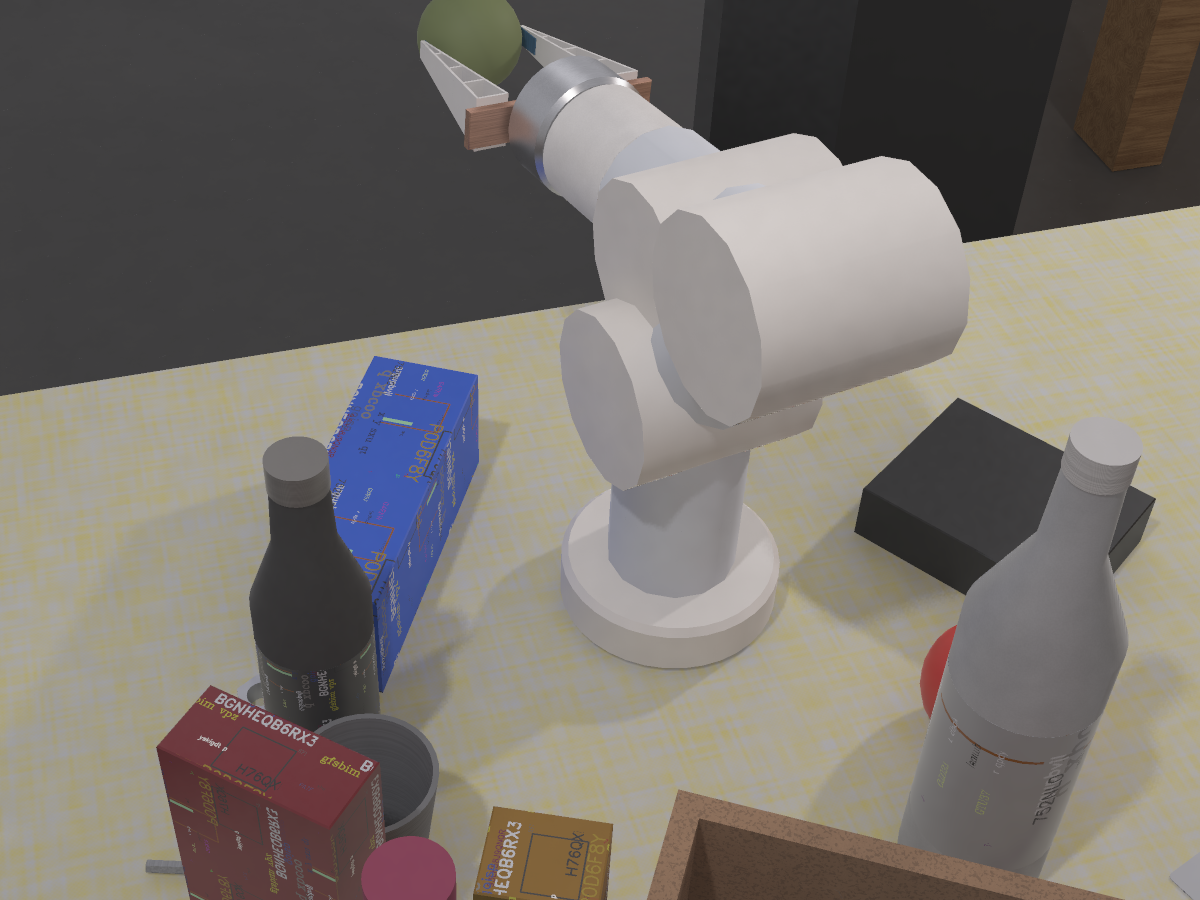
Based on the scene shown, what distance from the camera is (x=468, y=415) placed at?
1058 millimetres

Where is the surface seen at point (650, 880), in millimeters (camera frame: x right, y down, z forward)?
(26, 226, 890)

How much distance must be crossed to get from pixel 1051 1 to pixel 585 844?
1336 millimetres

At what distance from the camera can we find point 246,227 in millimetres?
2527

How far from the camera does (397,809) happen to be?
34.72 inches

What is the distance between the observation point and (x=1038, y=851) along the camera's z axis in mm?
855

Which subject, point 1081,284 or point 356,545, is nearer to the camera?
point 356,545

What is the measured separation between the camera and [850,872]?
2.343 ft

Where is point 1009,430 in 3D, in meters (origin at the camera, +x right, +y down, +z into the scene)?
(0.266, -0.013, 1.101)

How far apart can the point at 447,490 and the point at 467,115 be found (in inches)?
8.95

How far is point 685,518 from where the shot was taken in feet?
3.10

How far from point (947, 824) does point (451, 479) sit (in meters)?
0.37

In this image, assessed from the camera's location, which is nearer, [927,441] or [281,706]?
[281,706]

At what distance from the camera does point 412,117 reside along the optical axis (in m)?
2.77

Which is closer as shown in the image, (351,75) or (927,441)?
(927,441)

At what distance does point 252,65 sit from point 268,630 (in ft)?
7.25

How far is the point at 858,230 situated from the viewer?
739mm
